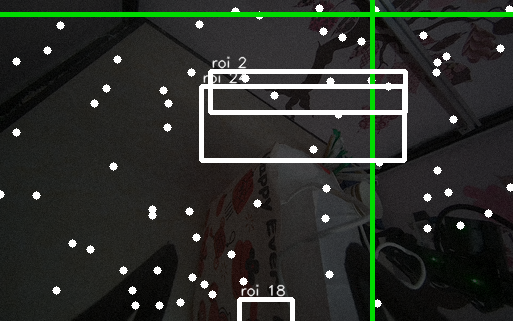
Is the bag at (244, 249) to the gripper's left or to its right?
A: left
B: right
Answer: A
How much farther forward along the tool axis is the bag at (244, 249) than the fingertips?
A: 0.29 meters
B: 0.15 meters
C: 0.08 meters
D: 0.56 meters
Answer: C
